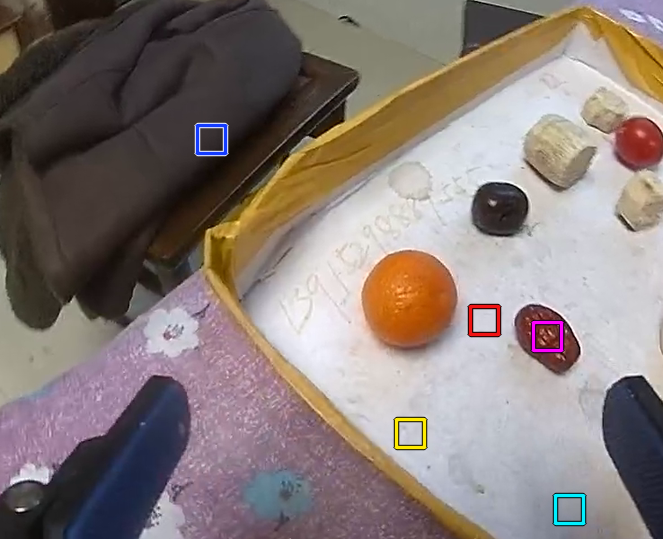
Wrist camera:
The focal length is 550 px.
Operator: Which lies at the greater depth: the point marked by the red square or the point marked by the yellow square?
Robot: the point marked by the red square
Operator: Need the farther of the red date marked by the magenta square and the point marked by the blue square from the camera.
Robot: the point marked by the blue square
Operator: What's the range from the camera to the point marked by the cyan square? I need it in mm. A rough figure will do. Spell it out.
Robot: one hundred seventy-two millimetres
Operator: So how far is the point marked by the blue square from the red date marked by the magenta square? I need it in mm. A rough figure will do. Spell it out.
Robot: five hundred fifteen millimetres
